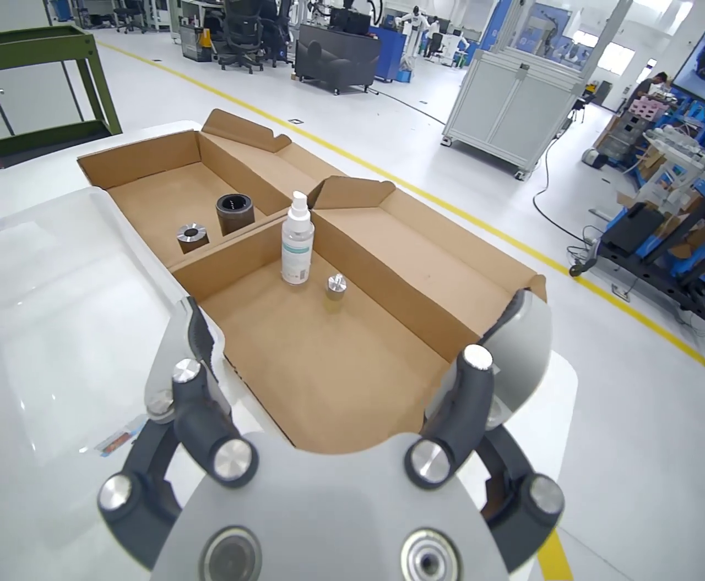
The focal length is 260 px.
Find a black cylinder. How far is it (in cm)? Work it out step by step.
Position in the image: (236, 210)
Opposite edges: (218, 216), (253, 209)
Apparent size = sqrt((253 - 218)**2 + (216 - 209)**2) = 36 px
Real size ~ 4.8 cm
Distance from the camera = focal length * real size / apparent size = 260 * 4.8 / 36 = 34.7 cm
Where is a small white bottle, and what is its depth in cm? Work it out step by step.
Position in the image: (297, 230)
Opposite edges: (282, 237), (313, 238)
Apparent size = sqrt((313 - 282)**2 + (238 - 237)**2) = 31 px
Real size ~ 3.7 cm
Distance from the camera = focal length * real size / apparent size = 260 * 3.7 / 31 = 31.0 cm
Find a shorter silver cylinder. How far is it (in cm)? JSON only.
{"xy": [191, 236], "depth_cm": 36.7}
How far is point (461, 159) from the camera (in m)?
2.405
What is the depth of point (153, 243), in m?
0.395
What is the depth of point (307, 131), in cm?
229.5
